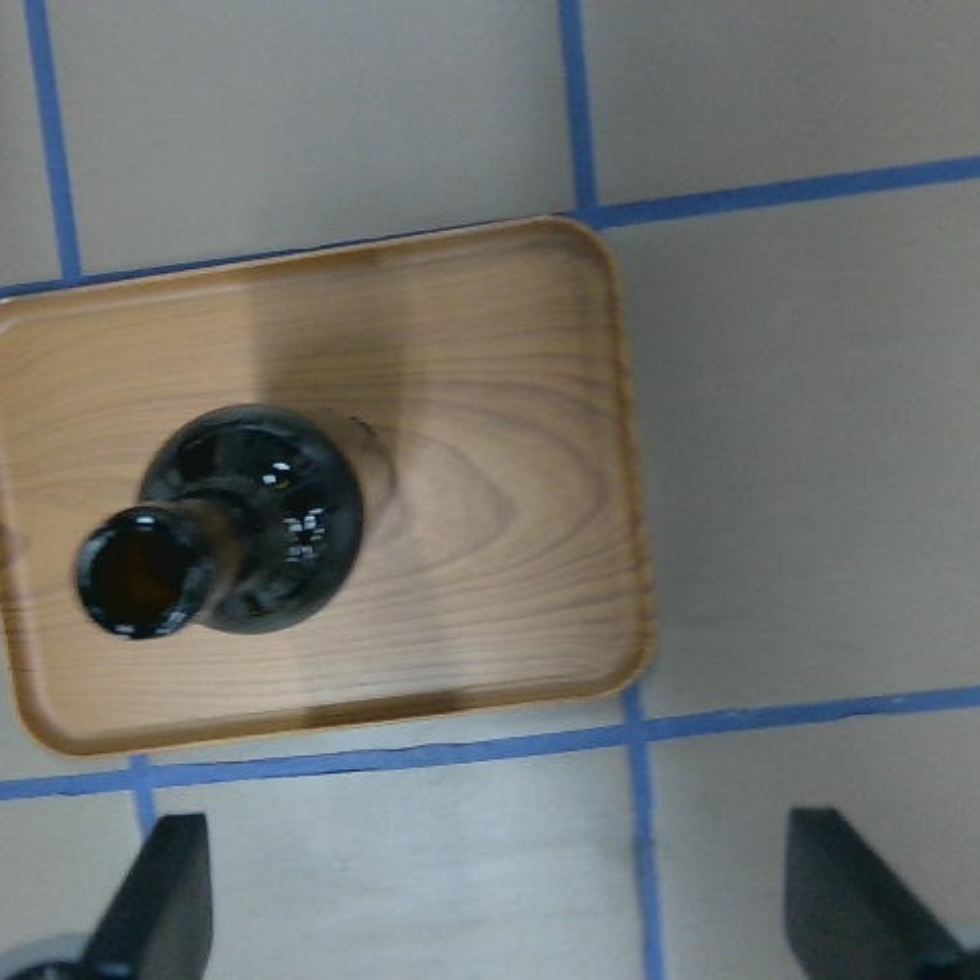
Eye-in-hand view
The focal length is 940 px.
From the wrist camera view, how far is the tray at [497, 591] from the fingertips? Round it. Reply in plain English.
approx 11 inches

